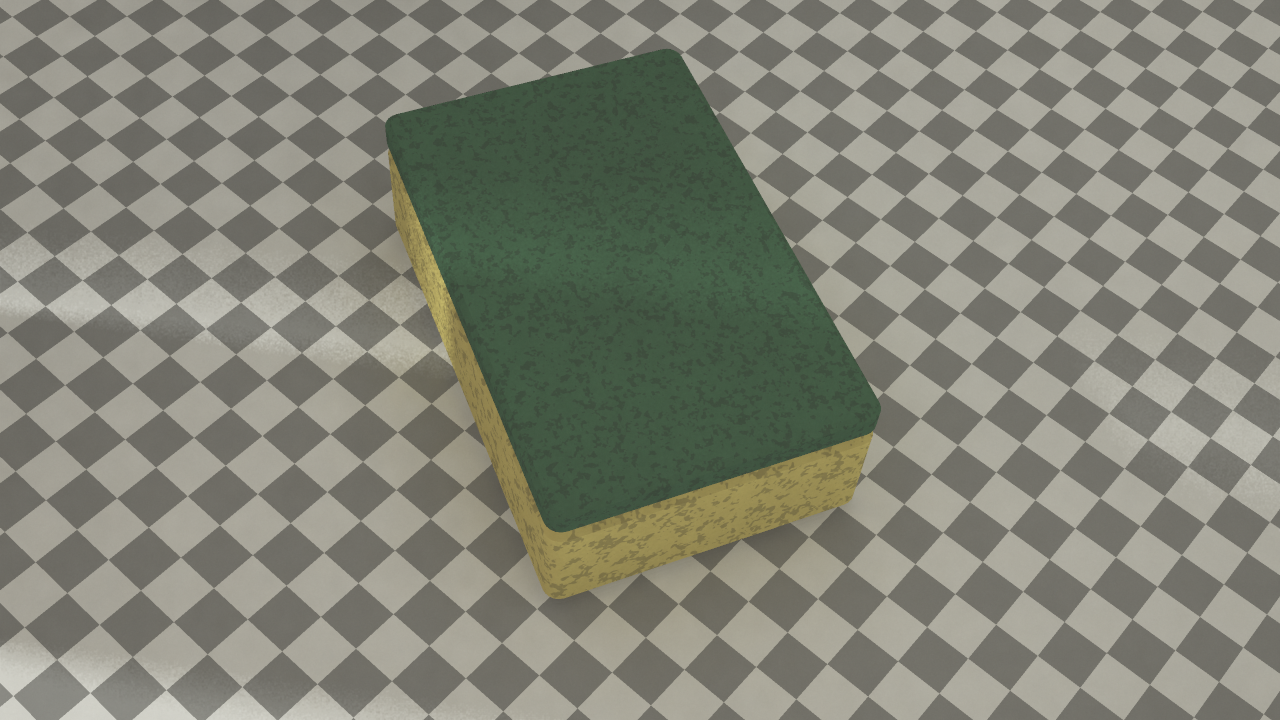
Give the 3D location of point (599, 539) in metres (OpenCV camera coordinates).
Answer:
(-0.006, 0.028, 0.244)

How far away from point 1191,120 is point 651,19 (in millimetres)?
114

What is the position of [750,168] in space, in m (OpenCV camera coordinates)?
(0.022, -0.038, 0.315)

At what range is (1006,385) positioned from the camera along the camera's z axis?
0.944ft

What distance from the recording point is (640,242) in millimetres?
265

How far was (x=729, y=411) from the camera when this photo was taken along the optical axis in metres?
0.246

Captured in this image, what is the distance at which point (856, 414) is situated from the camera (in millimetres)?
247

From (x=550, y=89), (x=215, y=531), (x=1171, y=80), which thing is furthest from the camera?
(x=1171, y=80)

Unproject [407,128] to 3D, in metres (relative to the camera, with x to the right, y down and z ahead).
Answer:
(-0.040, -0.040, 0.276)

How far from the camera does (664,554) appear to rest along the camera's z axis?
0.258 m

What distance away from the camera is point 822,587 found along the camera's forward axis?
0.262 metres

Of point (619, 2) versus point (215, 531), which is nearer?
point (215, 531)

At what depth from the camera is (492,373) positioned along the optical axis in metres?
0.248

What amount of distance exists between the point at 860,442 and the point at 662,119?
0.069 meters

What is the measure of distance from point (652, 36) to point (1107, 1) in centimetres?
10.1

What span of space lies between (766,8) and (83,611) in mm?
186

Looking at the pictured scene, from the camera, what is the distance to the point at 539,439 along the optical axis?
24.1 centimetres

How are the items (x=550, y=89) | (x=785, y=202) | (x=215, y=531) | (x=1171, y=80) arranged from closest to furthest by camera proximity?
(x=215, y=531) < (x=550, y=89) < (x=785, y=202) < (x=1171, y=80)

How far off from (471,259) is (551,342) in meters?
0.021

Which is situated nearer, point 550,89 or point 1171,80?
point 550,89

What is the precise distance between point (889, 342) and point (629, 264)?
58 mm

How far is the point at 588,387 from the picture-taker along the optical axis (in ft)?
0.811

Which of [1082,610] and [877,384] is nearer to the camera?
[1082,610]
